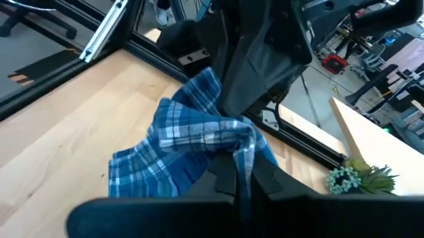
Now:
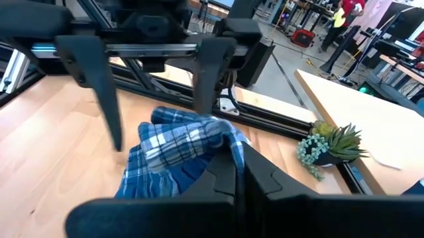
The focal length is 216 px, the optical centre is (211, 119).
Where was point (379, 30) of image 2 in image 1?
[417, 75]
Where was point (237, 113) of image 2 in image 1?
[277, 128]
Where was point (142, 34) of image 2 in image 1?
moved
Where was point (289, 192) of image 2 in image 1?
on the gripper
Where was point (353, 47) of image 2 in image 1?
[384, 85]
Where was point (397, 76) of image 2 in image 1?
[422, 125]
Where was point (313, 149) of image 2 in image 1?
[344, 181]
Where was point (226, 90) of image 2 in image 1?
[274, 104]
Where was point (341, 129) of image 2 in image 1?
[377, 169]
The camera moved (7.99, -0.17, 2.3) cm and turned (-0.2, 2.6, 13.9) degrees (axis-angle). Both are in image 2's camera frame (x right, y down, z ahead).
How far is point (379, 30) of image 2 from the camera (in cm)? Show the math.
Same point in image 1: (417, 75)
Lens distortion: small
Without the rotation = (417, 75) rotated by (0.2, -2.6, -13.9) degrees = (384, 31)
Parallax in x = 384 − 379 = 5 px, too small to triangulate
Depth by eye ≈ 327.8 cm
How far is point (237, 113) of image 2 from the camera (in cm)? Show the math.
Same point in image 1: (277, 128)
Lens distortion: small
Without the rotation = (277, 128) rotated by (0.2, -2.6, -13.9) degrees = (267, 112)
Parallax in x = 267 − 237 = 30 px
Pixels from centre = 267 − 211 = 56 px
Depth = (focal length × move right − pixels from centre × move ahead) ÷ parallax = (216 × 7.99 − 56 × 2.3) ÷ 30 = (1725.84 − 128.8) ÷ 30 = 1597.04 ÷ 30 = 53.2 cm
